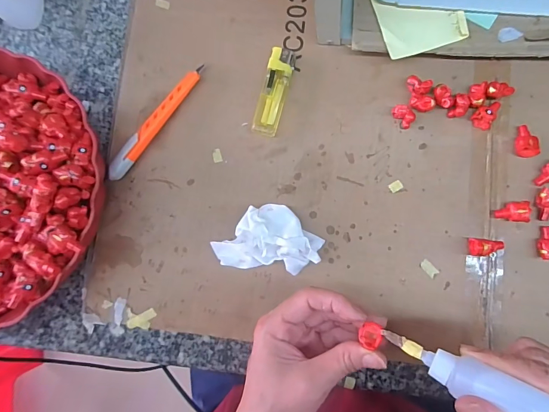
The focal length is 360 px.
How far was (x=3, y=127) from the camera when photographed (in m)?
0.310

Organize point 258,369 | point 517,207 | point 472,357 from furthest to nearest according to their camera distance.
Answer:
point 517,207
point 258,369
point 472,357

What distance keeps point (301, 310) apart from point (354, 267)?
0.077m

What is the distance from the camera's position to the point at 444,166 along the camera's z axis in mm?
301

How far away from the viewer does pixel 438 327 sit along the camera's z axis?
0.947ft

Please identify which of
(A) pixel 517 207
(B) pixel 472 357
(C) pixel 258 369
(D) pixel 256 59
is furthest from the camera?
(D) pixel 256 59

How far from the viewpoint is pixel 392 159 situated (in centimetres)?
31.0

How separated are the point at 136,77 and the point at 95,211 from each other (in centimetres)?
13.6

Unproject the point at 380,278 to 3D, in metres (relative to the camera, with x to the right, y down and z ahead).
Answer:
(0.090, 0.061, 0.302)

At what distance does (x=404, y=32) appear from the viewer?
0.981ft

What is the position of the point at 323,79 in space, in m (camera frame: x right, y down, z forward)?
(0.045, -0.116, 0.327)

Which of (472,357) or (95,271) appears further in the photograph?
(95,271)

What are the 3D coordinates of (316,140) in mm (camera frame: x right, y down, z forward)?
(38, -59, 323)

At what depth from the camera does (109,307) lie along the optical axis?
339 millimetres

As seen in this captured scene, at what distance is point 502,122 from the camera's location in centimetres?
29.6

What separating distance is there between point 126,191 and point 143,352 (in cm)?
14.5

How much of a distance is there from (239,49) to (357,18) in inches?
4.37

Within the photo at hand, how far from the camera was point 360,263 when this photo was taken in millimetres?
306

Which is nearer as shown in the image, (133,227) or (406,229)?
(406,229)

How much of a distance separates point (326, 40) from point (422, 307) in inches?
9.76

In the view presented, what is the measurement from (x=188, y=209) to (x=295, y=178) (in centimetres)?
10.0

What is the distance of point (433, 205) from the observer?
299mm
